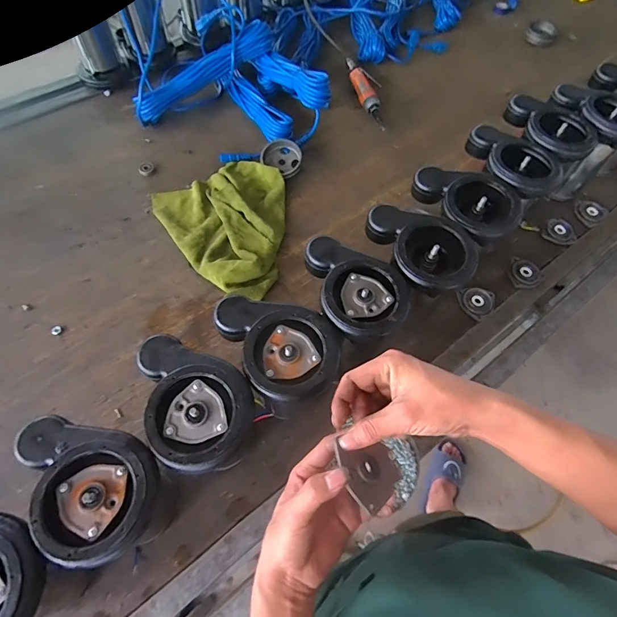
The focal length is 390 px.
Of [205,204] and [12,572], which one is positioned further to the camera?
[205,204]

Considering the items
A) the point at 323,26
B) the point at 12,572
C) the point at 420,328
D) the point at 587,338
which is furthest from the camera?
the point at 587,338

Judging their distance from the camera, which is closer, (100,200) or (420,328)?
(420,328)

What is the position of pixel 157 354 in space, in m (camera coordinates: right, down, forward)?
(-0.180, 0.055, 0.467)

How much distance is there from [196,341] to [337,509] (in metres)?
0.389

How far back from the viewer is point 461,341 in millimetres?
685

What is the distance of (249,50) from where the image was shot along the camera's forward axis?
0.917 m

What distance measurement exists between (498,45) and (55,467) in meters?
1.457

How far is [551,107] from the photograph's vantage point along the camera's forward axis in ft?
2.404

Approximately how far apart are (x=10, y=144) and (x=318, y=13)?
882 mm

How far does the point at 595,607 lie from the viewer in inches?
9.73

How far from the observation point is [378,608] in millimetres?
321

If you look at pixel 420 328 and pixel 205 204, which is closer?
pixel 420 328

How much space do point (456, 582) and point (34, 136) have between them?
113.5cm

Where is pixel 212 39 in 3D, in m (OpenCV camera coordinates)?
(-0.266, -0.747, 1.089)

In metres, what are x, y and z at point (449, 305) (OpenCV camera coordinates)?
(0.258, -0.006, 0.720)

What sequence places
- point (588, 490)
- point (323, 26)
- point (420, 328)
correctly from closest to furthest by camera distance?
point (588, 490) → point (420, 328) → point (323, 26)

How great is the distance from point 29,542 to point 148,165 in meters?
0.729

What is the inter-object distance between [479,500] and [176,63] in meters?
1.560

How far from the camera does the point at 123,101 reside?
0.959 meters

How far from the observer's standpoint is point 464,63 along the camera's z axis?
1.109 metres

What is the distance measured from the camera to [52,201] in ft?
2.642

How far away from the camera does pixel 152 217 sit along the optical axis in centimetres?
80.0
